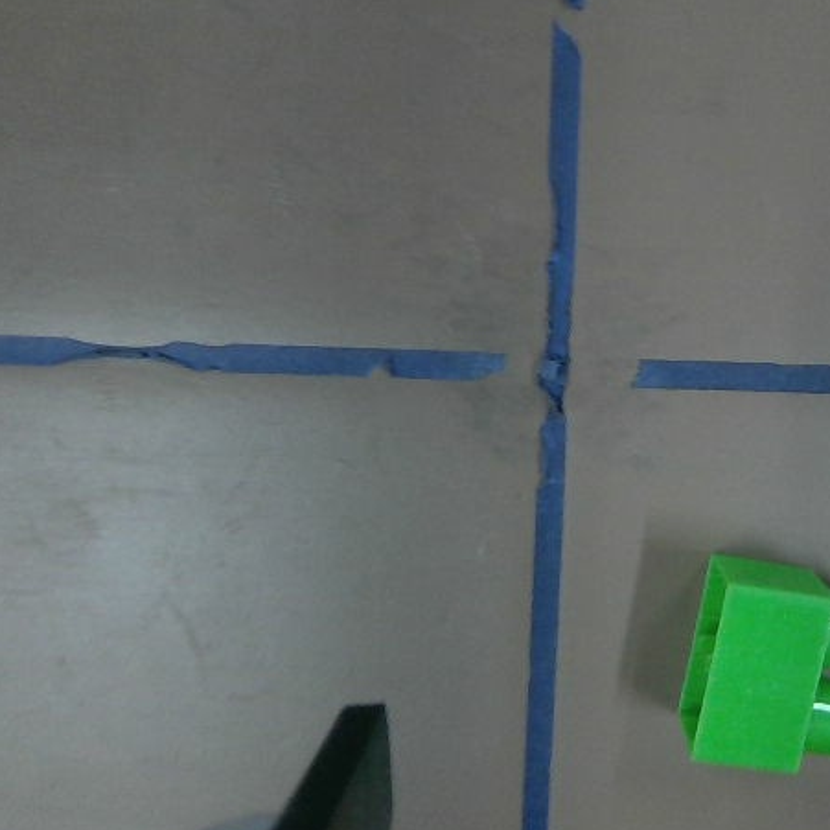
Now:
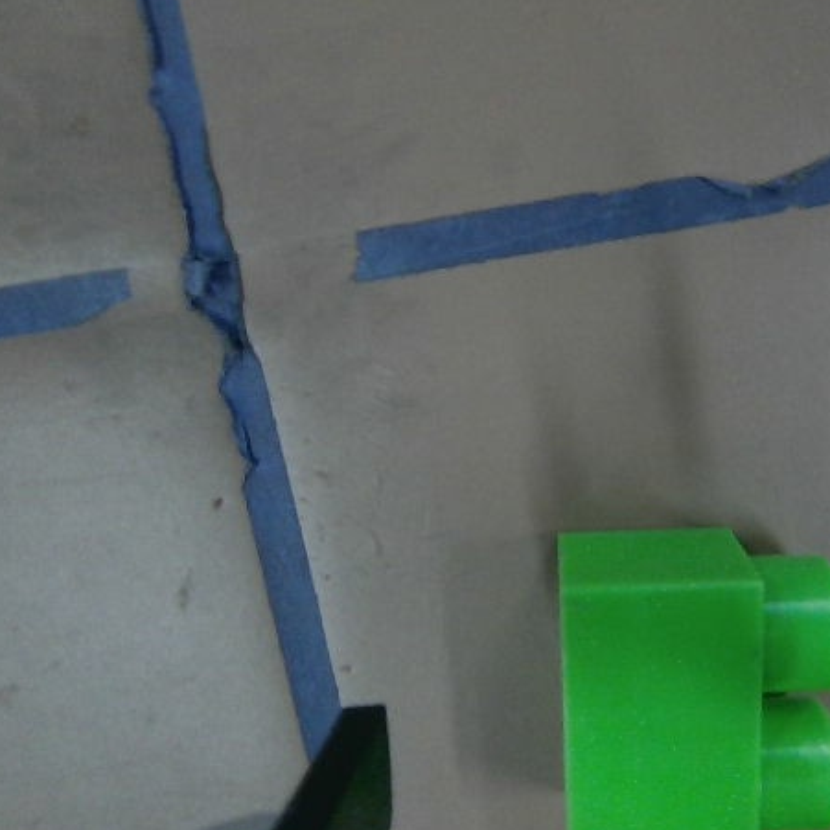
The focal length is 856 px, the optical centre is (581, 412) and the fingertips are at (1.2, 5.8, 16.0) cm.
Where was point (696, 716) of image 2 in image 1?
[784, 673]
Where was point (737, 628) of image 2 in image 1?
[817, 627]
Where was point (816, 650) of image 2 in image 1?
out of view
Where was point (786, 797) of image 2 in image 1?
[819, 733]
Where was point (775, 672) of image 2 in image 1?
[829, 657]
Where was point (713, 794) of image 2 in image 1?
[783, 720]
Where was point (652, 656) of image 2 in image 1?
[768, 633]
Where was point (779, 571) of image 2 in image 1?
out of view
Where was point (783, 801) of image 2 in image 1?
[817, 735]
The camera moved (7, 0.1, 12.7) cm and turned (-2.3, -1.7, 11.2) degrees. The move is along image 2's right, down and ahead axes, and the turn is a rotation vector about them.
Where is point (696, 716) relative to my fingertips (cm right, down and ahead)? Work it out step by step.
Match in image 1: (784, 673)
Lens distortion: small
Corrected for the turn = (784, 673) rotated by (2.3, 1.7, -11.2) degrees = (852, 592)
Parallax in x = 852 - 696 = 156 px
Pixels from centre = 852 - 581 = 271 px
Depth = (focal length · move right - pixels from centre · move ahead) / parallax = (856 · 7 - 271 · 12.7) / 156 = (5992 - 3441.7) / 156 = 2550.3 / 156 = 16.3 cm
Right of the camera = (x - centre x) · depth / focal length = (696 - 581) · 16.3 / 856 = 2.2 cm
Down from the camera = (y - centre y) · depth / focal length = (716 - 412) · 16.3 / 856 = 5.8 cm
Offset = (right, down, depth) - fingertips = (2.2, 5.8, 16.3) - (1.2, 5.8, 16.0) = (1.0, 0.0, 0.3) cm
Between the fingers? yes
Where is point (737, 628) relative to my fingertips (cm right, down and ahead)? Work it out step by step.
Match in image 1: (817, 627)
Lens distortion: small
Corrected for the turn = (817, 627) rotated by (2.3, 1.7, -11.2) degrees = (876, 541)
Parallax in x = 876 - 737 = 139 px
Pixels from centre = 876 - 581 = 295 px
Depth = (focal length · move right - pixels from centre · move ahead) / parallax = (856 · 7 - 295 · 12.7) / 139 = (5992 - 3746.5) / 139 = 2245.5 / 139 = 16.2 cm
Right of the camera = (x - centre x) · depth / focal length = (737 - 581) · 16.2 / 856 = 3.0 cm
Down from the camera = (y - centre y) · depth / focal length = (628 - 412) · 16.2 / 856 = 4.1 cm
Offset = (right, down, depth) - fingertips = (3.0, 4.1, 16.2) - (1.2, 5.8, 16.0) = (1.8, -1.7, 0.2) cm
Between the fingers? maybe
